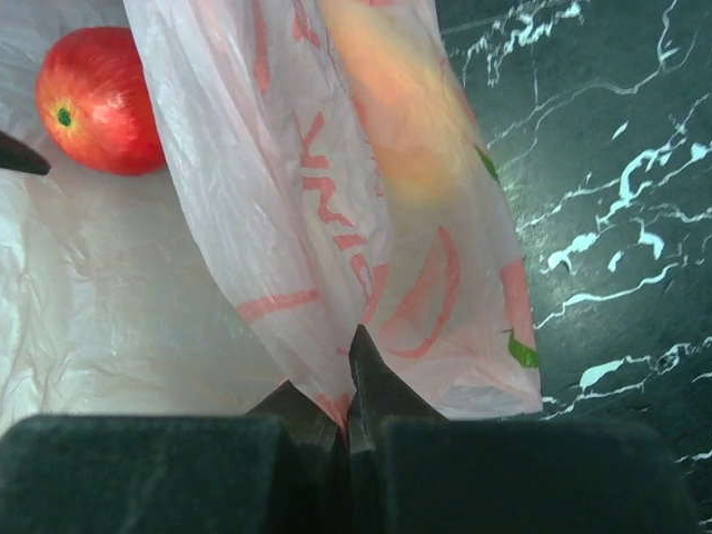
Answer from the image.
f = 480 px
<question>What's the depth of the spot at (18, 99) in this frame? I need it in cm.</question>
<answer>27.9 cm.</answer>
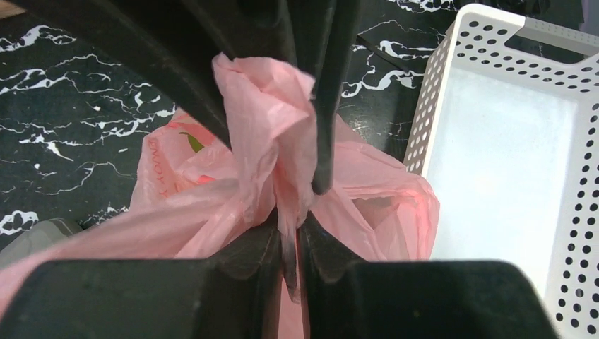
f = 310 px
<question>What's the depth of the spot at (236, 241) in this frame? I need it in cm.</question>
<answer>9.5 cm.</answer>
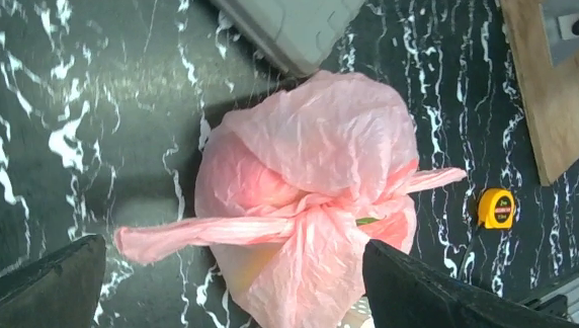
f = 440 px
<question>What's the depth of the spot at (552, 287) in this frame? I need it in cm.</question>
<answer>79.7 cm.</answer>
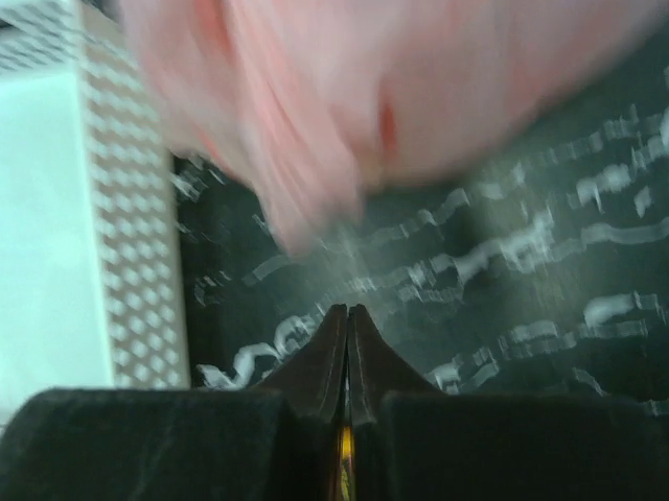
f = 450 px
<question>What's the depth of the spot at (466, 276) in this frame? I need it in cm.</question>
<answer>27.3 cm.</answer>
